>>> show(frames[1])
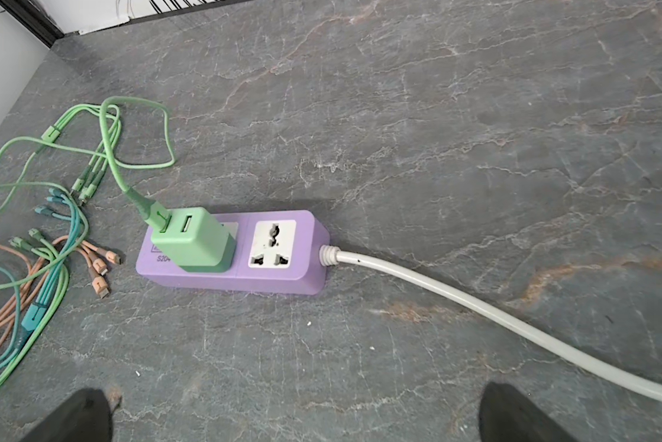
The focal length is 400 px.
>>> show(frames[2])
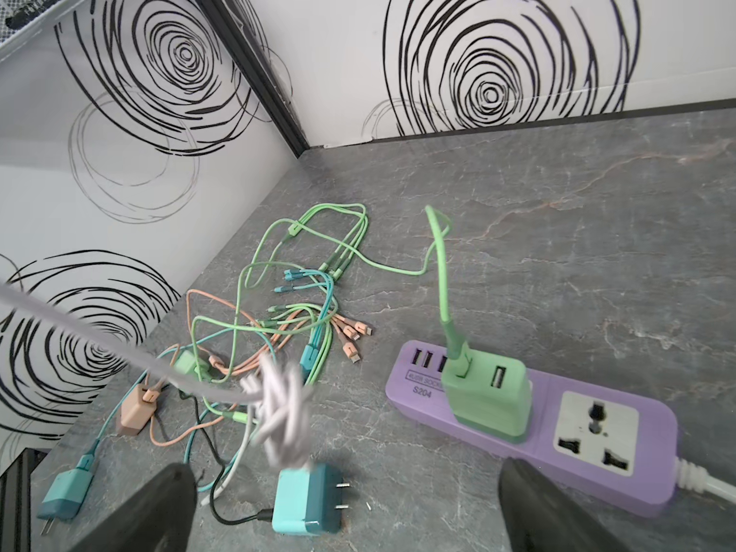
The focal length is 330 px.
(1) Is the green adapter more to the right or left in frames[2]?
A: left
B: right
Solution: B: right
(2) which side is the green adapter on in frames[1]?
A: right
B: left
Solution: B: left
